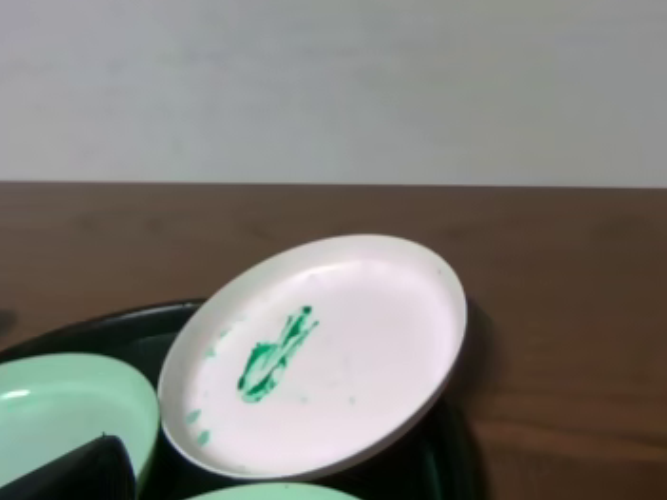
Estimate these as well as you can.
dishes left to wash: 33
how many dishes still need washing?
33 dishes
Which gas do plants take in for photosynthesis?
Carbon dioxide
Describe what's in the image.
A white plate with a green smear is tilted on a round black tray beside light green dishes, on a dark brown wooden surface against a pale wall.
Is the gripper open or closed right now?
I can't tell, since only a dark piece at the bottom left edge is in view.
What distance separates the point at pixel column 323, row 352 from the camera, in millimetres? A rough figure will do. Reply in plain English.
The point at pixel column 323, row 352 has a depth from the camera of 362 millimeters.
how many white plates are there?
Just one
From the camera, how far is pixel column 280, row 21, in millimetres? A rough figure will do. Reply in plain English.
The distance between the lens and pixel column 280, row 21 is 597 millimeters.
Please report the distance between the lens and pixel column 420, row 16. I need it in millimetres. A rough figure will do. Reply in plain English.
The z-distance from the camera to pixel column 420, row 16 is 547 millimeters.
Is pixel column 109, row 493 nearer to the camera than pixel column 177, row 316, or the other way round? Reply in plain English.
Of pixel column 177, row 316 and pixel column 109, row 493, the lower depth value goes to pixel column 109, row 493.
